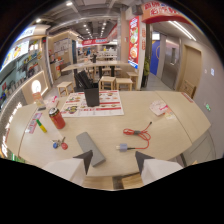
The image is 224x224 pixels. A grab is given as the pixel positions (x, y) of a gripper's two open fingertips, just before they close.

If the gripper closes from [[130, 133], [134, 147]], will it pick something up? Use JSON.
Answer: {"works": false, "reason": "misses"}

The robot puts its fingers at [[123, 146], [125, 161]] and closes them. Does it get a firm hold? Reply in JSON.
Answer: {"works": false, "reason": "finger_hits_object"}

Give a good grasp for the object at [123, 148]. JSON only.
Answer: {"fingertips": [[124, 140], [126, 155]]}

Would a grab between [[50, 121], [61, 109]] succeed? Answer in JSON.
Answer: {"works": true}

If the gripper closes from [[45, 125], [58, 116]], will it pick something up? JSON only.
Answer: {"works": false, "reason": "slips"}

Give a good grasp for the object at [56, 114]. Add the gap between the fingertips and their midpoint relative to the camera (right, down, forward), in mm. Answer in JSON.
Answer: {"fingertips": [[48, 119], [61, 111]], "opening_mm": 86, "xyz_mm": [-290, 13, 378]}

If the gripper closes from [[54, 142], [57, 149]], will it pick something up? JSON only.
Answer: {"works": true}

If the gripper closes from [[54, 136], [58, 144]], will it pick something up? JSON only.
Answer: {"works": false, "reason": "slips"}

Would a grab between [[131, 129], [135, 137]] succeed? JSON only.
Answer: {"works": true}

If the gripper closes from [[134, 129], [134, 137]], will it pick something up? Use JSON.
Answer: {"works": true}

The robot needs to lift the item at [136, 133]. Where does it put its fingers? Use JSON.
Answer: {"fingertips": [[133, 128], [134, 138]]}

